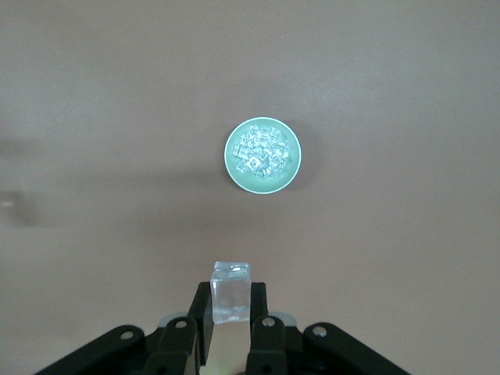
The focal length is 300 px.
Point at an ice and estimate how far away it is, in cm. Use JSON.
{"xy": [230, 281], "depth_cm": 14.9}
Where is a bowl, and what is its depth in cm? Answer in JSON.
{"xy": [247, 181], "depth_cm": 57.1}
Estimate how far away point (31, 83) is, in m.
0.59
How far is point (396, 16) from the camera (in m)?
0.51
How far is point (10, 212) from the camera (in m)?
0.66
